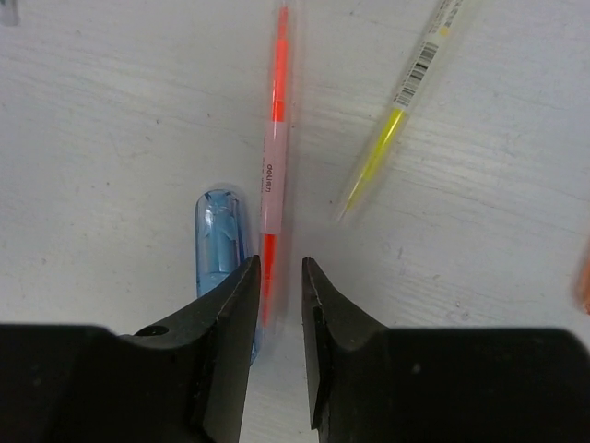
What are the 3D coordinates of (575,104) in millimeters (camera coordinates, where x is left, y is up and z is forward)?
(-110, 48, 140)

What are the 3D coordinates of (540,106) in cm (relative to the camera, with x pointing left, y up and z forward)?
(-9.8, 4.8, 14.2)

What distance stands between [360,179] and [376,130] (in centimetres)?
2.1

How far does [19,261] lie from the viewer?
193 millimetres

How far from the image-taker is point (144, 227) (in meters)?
0.18

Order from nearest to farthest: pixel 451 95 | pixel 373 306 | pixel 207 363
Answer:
1. pixel 207 363
2. pixel 451 95
3. pixel 373 306

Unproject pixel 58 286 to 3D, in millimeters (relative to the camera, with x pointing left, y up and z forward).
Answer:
(127, -32, 192)

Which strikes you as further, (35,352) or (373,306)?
(373,306)

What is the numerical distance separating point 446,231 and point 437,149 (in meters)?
0.04

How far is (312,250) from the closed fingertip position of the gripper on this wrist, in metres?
0.02

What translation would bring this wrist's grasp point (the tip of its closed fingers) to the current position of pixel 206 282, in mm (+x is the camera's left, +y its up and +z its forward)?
(35, -9, 16)

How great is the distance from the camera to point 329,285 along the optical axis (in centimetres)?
11.1

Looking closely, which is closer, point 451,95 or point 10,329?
point 10,329

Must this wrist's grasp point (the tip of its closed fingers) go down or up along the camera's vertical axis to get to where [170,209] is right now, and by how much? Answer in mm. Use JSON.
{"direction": "up", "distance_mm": 25}

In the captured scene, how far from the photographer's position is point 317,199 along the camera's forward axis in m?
0.16

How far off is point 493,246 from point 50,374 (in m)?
0.16

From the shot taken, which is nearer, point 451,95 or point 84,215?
point 451,95

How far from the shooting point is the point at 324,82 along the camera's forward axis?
0.15 meters

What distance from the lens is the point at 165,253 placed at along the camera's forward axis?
0.586ft

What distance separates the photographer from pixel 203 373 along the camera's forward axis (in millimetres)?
65

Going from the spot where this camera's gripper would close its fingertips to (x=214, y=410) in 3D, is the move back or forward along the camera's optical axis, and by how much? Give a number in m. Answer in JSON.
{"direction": "back", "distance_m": 0.076}

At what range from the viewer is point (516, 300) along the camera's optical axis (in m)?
0.16

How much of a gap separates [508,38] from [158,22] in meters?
0.15

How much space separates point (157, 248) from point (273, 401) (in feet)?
0.32

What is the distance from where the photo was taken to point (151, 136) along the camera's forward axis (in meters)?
0.17

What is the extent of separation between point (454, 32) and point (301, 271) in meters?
0.12

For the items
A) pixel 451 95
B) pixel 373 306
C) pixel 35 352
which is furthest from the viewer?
pixel 373 306
